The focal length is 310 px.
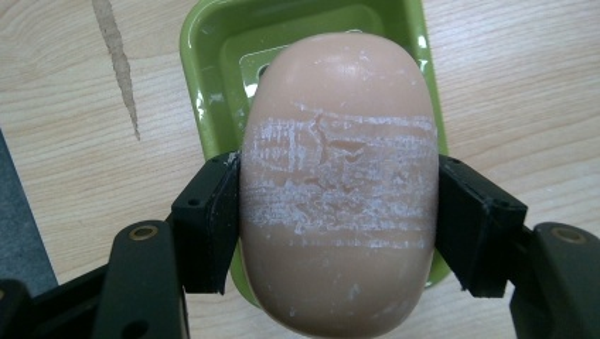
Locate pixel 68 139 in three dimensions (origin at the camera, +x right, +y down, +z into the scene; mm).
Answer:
(-122, -16, 161)

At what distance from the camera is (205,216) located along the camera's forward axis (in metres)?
0.065

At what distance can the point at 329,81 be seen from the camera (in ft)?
0.213

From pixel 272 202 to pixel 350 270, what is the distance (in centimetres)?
2.3

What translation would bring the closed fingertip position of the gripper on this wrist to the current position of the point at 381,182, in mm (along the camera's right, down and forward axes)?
(8, 1, -45)

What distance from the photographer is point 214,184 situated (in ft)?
0.242

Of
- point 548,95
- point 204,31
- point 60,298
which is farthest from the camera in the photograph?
point 548,95

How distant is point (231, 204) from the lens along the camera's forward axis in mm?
79

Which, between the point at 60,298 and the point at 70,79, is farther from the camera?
the point at 70,79

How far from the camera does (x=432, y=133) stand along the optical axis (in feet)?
0.229

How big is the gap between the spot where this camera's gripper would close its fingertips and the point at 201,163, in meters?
0.075

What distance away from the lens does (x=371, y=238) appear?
0.068 metres

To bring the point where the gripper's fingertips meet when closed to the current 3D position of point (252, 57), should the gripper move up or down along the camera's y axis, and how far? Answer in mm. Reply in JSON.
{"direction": "up", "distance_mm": 51}

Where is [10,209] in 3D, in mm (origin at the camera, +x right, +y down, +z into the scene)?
(-844, 117, 889)

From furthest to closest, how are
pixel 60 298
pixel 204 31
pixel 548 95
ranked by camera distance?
pixel 548 95 > pixel 204 31 > pixel 60 298

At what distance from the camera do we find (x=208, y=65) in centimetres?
12.0

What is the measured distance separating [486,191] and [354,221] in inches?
1.24

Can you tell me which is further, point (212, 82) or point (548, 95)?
point (548, 95)

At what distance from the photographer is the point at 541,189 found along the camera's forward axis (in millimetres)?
146

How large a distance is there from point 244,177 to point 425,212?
1.74 inches

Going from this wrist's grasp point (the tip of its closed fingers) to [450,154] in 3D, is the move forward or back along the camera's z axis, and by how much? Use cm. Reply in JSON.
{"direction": "forward", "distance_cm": 3.6}

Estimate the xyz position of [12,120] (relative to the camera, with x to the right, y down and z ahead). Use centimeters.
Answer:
(-15.3, -2.6, 16.2)

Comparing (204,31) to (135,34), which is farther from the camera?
(135,34)

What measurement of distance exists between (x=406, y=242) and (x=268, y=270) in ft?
0.109

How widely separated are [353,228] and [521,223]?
3.6 centimetres

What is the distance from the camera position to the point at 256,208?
72mm

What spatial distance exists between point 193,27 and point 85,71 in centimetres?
8.5
